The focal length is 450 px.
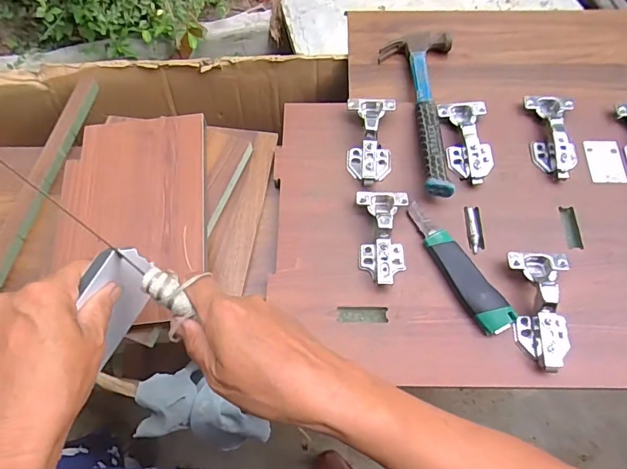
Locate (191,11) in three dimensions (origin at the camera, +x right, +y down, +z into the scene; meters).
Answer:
(-0.336, -0.616, 1.252)

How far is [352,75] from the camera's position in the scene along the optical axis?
62.7 centimetres

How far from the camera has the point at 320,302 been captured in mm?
489

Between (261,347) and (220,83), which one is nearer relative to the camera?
(261,347)

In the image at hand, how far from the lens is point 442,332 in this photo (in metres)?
0.468

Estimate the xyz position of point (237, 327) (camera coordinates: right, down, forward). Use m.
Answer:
(-0.048, 0.058, 0.284)

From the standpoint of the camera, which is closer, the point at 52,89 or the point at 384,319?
the point at 384,319

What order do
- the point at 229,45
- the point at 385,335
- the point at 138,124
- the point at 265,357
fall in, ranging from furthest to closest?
1. the point at 229,45
2. the point at 138,124
3. the point at 385,335
4. the point at 265,357

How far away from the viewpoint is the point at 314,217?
53.3 centimetres

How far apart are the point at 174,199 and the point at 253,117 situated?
0.838ft

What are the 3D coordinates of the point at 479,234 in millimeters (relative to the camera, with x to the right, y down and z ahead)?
(188, 0, 511)

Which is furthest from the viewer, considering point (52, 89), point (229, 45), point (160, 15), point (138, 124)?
point (229, 45)

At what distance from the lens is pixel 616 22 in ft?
2.051

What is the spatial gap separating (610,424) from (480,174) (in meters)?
0.747

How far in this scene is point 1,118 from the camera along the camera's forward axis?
68.1cm

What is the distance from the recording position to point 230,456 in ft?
3.058

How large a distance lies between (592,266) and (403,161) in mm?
236

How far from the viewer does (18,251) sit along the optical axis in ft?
1.760

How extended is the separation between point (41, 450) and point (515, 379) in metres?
0.408

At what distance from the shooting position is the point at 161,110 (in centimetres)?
68.4

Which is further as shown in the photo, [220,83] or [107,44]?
[107,44]

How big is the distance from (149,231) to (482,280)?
1.197 feet

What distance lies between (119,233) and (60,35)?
3.336 feet
